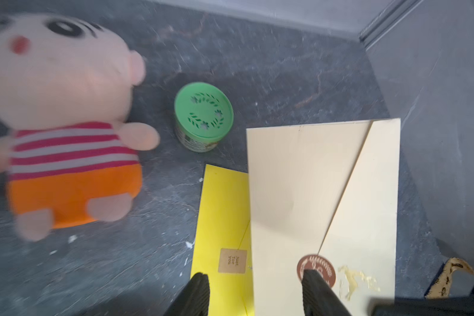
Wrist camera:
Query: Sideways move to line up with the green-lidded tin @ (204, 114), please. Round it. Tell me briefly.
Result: Should be 6 centimeters left.
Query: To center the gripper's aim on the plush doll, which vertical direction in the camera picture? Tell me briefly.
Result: Shift up, then it points at the plush doll.
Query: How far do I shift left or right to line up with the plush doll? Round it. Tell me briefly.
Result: Best guess: 16 centimeters left.
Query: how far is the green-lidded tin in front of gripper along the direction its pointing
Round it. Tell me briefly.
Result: It's 18 centimeters.
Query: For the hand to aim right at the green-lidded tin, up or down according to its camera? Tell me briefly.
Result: I'd say up.
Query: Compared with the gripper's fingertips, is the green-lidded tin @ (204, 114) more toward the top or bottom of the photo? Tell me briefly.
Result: The green-lidded tin @ (204, 114) is closer to the top edge than the gripper's fingertips.
